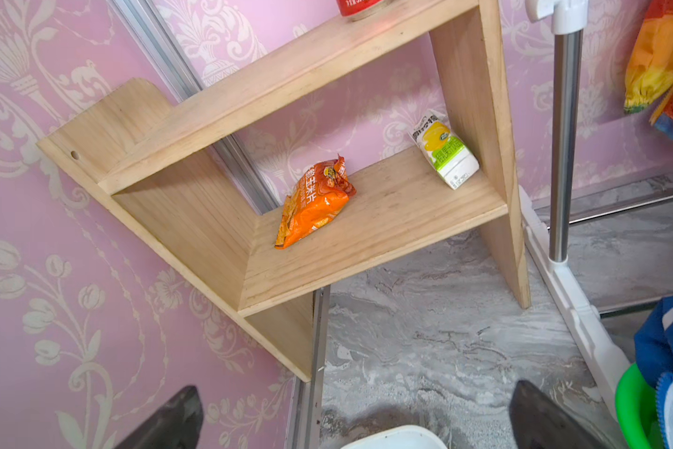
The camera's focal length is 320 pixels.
I need to move sideways to line up with the orange snack bag at pixel (324, 190), and the move is 5 cm left.
To be level with the orange snack bag at pixel (324, 190), the gripper must still advance 35 cm.
